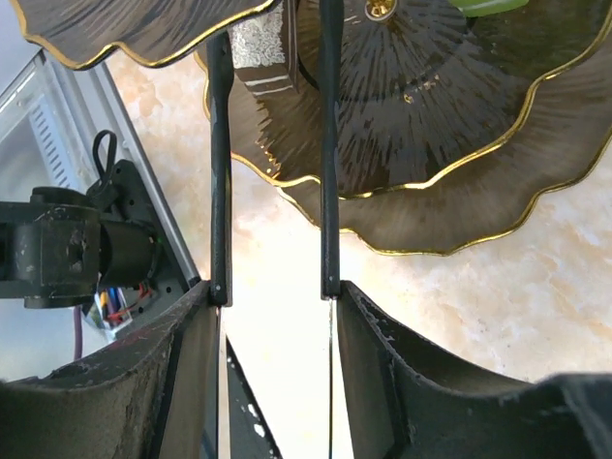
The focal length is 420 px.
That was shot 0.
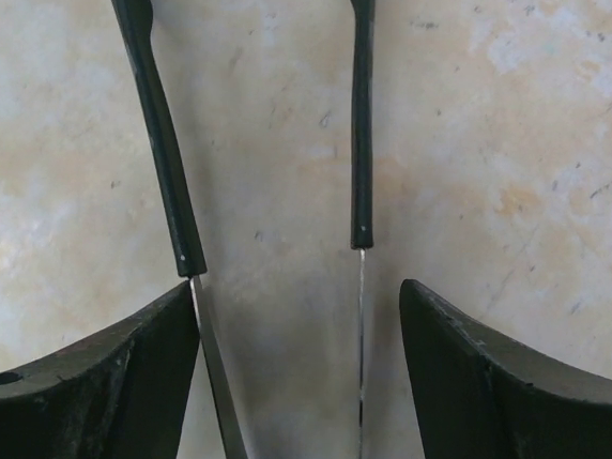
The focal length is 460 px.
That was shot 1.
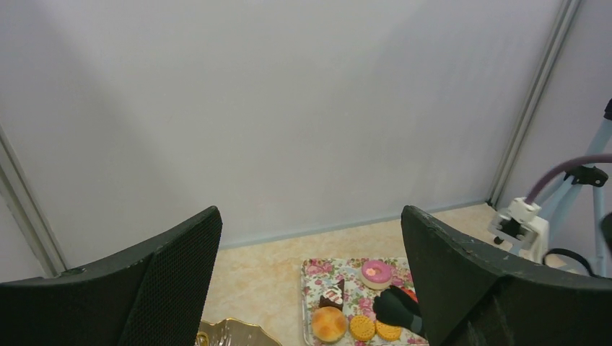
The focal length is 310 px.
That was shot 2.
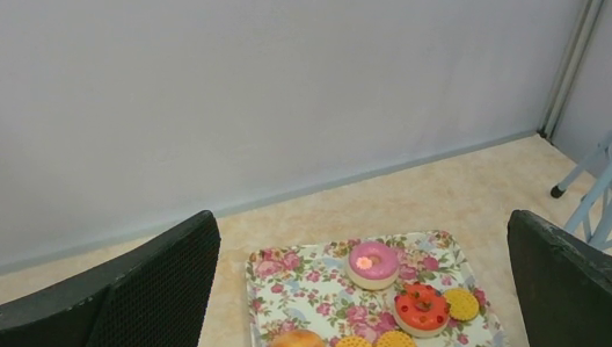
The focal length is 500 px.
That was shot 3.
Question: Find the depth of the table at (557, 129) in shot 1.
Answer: 6.4 inches.

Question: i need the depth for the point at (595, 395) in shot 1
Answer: 2.5 inches.

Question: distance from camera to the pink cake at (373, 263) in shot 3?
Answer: 25.6 inches.

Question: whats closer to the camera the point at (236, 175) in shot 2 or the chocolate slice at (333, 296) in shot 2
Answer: The chocolate slice at (333, 296) in shot 2.

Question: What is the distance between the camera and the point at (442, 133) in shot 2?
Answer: 32.8 inches.

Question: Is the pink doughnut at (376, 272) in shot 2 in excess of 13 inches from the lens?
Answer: Yes.

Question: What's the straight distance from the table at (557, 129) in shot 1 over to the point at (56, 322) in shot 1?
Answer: 7.2 inches.

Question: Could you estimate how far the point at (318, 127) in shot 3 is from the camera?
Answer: 30.5 inches.

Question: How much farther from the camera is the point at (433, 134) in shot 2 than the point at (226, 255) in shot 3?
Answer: 5.0 inches.

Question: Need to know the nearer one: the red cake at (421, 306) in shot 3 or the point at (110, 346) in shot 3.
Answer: The point at (110, 346) in shot 3.

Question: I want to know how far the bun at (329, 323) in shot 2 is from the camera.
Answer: 21.8 inches.

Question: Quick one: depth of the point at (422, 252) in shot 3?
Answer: 27.6 inches.

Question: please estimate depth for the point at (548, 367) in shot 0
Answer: 10.8 inches.

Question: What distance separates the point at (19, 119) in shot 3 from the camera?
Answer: 23.6 inches.

